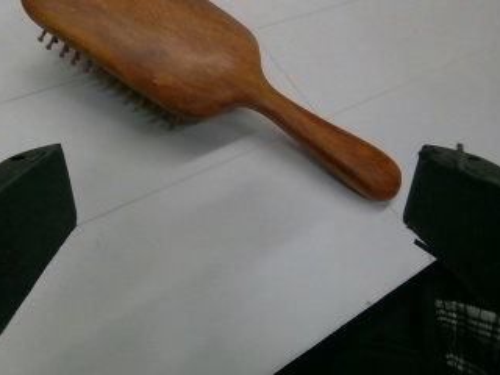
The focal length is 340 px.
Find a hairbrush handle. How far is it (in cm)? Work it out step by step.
Pixel: (357, 161)
Opposite edges: (254, 94), (398, 190)
Apparent size = sqrt((398 - 254)^2 + (190 - 94)^2) = 173 px
Real size ≈ 10.1 cm
Distance from the camera = focal length * real size / apparent size = 340 * 10.1 / 173 = 19.8 cm
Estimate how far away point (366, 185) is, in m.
0.20
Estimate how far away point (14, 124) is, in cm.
19.6
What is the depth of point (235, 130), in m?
0.21
